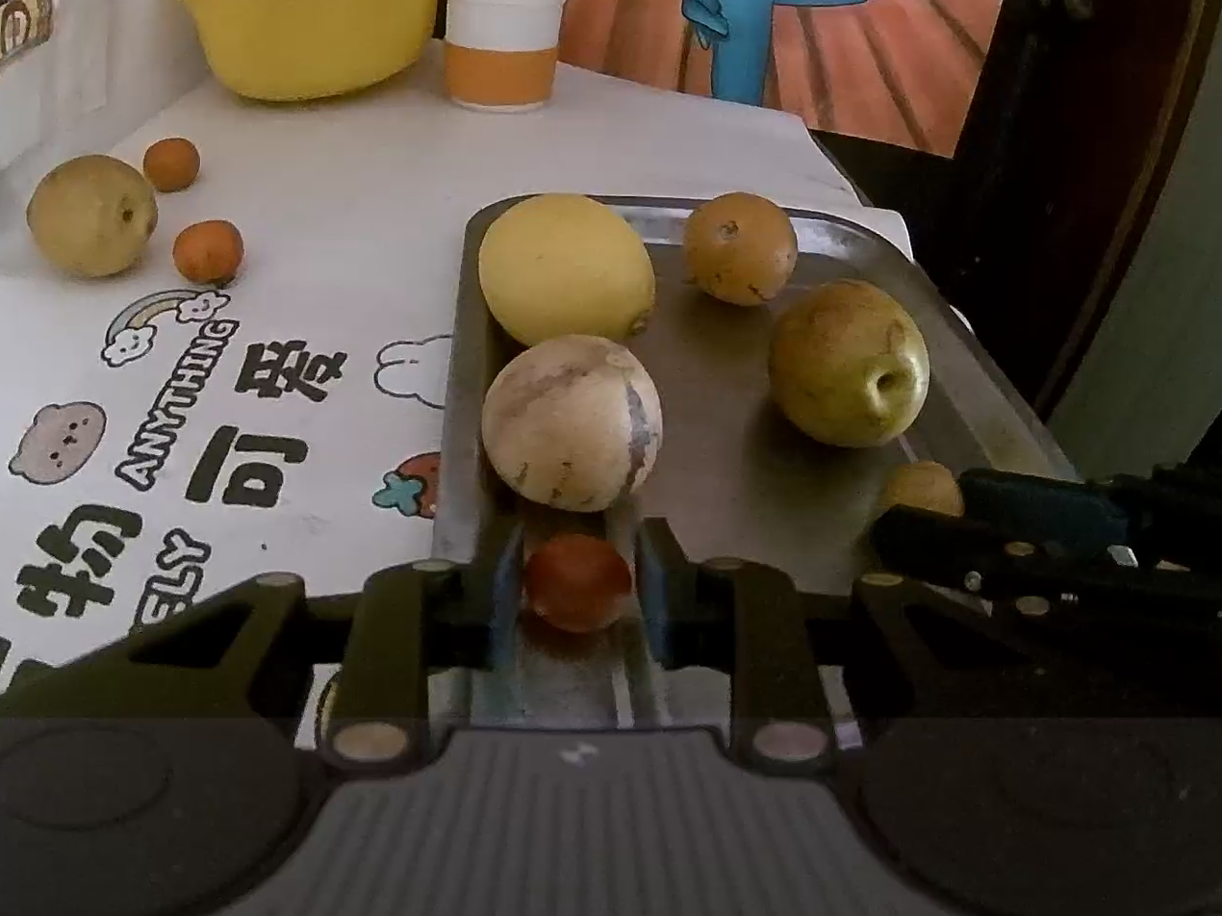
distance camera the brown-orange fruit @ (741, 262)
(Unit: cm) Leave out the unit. 27.2
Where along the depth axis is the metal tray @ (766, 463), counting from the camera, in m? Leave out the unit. 0.219
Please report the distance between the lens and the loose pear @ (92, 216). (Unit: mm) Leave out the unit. 231
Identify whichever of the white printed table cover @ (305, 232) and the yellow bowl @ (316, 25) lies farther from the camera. yellow bowl
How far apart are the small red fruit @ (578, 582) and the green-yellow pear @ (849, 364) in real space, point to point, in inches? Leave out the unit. 3.9
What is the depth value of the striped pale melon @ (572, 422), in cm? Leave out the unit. 17.4
